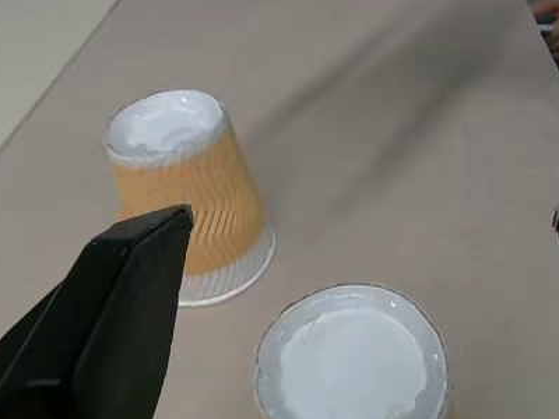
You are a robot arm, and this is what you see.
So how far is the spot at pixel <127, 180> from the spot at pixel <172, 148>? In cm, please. about 2.3 cm
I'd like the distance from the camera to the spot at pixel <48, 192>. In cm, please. about 34.8 cm
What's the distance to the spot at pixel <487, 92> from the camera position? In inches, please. about 14.2 in
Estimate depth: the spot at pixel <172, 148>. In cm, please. about 22.3 cm
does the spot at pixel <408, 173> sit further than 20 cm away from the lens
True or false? true
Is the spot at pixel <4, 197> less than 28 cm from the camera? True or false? false
